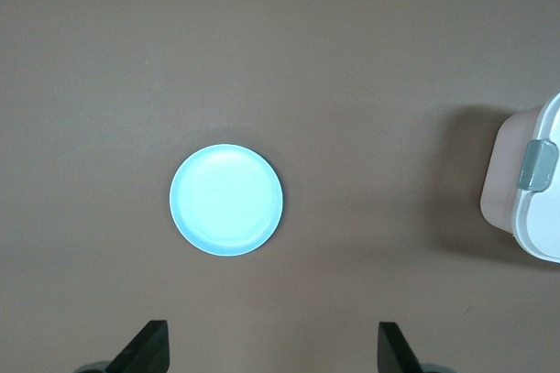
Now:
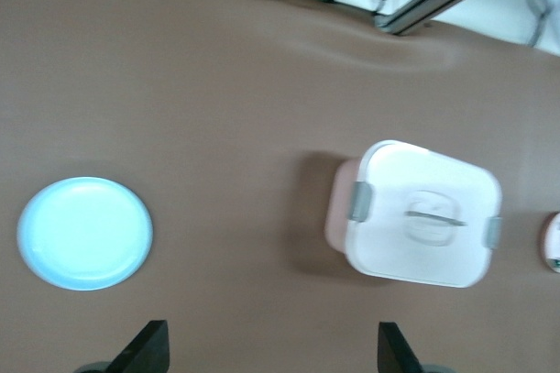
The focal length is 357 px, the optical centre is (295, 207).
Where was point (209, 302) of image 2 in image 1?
[342, 277]
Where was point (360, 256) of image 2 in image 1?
[533, 235]
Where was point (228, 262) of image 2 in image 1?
[363, 235]
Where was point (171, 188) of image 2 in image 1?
[304, 154]
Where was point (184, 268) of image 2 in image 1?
[317, 239]
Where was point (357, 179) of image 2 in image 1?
[537, 136]
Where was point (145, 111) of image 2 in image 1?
[277, 72]
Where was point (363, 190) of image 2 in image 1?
[544, 150]
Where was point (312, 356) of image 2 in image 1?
[457, 346]
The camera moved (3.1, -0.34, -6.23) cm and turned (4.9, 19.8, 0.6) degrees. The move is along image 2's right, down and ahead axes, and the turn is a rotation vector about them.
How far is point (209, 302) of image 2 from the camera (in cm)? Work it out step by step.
In image 1: (342, 277)
Lens distortion: small
With the camera's turn undone = (342, 277) rotated by (-4.9, -19.8, -0.6) degrees = (218, 311)
Shift in x = 218 - 209 = 9 px, too small to triangulate
Estimated depth: about 66.7 cm
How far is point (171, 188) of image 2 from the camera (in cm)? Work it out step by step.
In image 1: (304, 154)
Lens distortion: small
With the camera's turn undone = (304, 154) rotated by (-4.9, -19.8, -0.6) degrees = (177, 184)
Shift in x = 177 - 171 = 6 px, too small to triangulate
Estimated depth: about 63.3 cm
